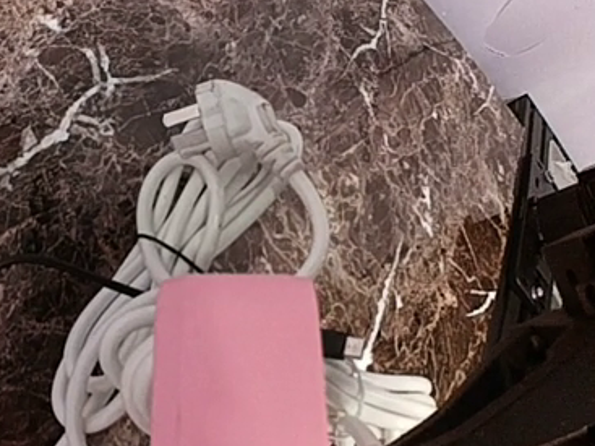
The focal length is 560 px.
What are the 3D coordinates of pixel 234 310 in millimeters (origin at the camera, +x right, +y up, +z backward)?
(-11, -15, -97)

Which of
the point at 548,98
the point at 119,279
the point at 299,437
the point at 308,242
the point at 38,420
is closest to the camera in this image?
the point at 299,437

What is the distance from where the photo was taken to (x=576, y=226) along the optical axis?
487 mm

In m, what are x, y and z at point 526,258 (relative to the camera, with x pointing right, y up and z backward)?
(0.220, -0.031, -0.504)

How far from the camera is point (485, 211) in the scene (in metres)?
0.49

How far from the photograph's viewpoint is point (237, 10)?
36.6 centimetres

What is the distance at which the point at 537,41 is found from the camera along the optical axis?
63.4 centimetres

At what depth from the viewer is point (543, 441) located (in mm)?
114

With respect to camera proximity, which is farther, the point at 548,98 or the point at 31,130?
the point at 548,98

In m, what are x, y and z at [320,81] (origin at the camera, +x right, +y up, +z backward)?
(0.017, 0.102, -0.397)

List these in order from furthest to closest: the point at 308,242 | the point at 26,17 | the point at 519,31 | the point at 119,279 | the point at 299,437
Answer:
the point at 519,31 → the point at 308,242 → the point at 26,17 → the point at 119,279 → the point at 299,437

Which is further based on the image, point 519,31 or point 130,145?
point 519,31

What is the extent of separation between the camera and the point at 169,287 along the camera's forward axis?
9.9 cm

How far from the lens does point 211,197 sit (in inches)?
8.87

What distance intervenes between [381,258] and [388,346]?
59 mm

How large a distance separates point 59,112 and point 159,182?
69 mm

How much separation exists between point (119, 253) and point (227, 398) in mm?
181

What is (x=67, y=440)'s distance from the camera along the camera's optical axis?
0.20 m

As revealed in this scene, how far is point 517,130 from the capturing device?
61.3 cm

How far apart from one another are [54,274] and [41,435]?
0.07 meters

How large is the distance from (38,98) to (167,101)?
0.07m

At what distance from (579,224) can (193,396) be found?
49.1 centimetres

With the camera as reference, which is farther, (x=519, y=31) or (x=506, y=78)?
(x=506, y=78)
